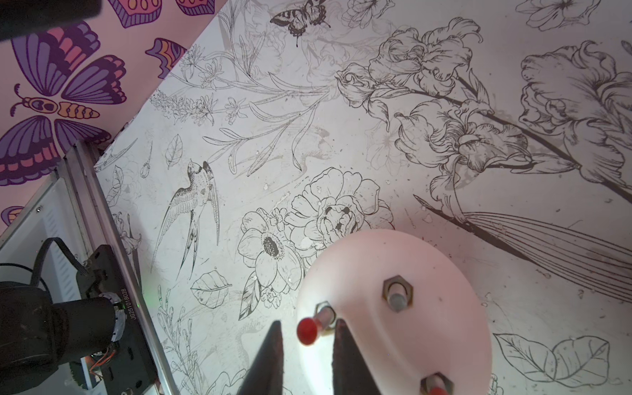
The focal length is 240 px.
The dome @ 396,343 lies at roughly 0.111 meters from the camera.
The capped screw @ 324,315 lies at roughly 0.123 meters from the camera.
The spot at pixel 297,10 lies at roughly 0.318 meters from the camera.
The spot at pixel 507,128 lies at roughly 0.219 meters from the camera.
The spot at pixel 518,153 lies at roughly 0.213 meters from the camera.
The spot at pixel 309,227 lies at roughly 0.258 meters from the camera.
